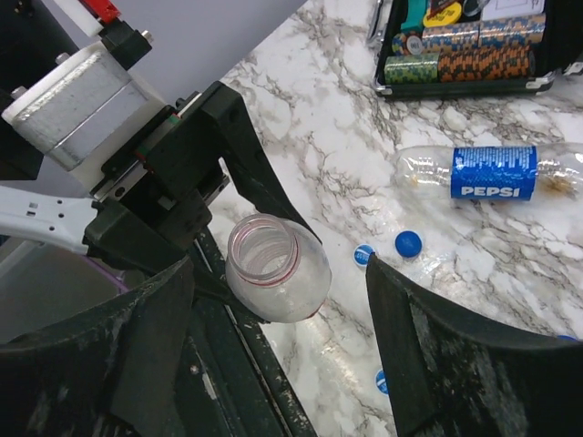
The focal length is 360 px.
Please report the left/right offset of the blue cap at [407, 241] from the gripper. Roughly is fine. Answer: right: 0.14 m
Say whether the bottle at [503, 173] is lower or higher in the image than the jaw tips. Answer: higher
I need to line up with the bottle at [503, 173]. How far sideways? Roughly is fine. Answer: right: 0.22 m
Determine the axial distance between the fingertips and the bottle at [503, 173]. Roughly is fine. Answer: 0.18 m
